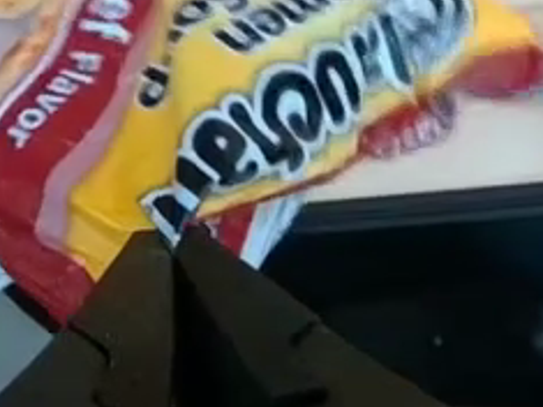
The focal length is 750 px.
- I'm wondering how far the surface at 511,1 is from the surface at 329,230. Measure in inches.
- 5.2in
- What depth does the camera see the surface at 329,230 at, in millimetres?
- 389mm
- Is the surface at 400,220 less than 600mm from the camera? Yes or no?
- yes
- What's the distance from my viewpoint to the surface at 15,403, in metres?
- 0.058m
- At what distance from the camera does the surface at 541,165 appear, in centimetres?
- 38.5cm
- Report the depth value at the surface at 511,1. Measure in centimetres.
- 32.5cm
